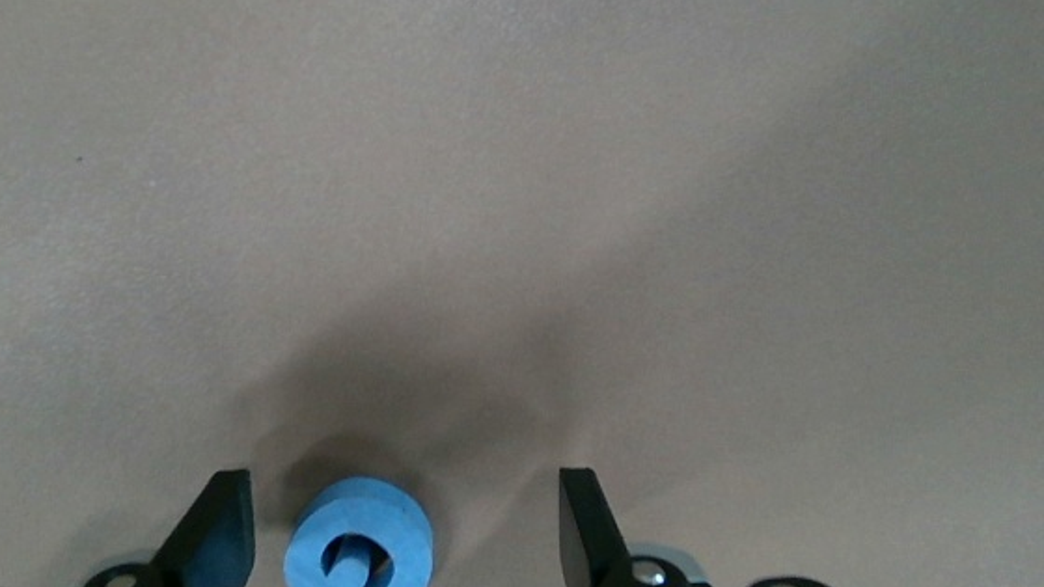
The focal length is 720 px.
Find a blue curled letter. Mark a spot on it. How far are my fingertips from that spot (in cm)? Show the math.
Where the fingertips would meet: at (403, 496), depth ~ 16.4 cm
Blue curled letter: at (358, 556), depth ~ 15.6 cm
Ahead = object depth - fingertip depth = 15.6 - 16.4 = -0.8 cm
Right of the fingertips ~ -0.9 cm
Down from the fingertips ~ 1.0 cm
Total distance = sqrt(ahead**2 + right**2 + down**2) = sqrt((-0.8)**2 + (-0.9)**2 + 1.0**2) = 1.6 cm
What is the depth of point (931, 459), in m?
0.17
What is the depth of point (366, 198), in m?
0.15
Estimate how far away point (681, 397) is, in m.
0.16
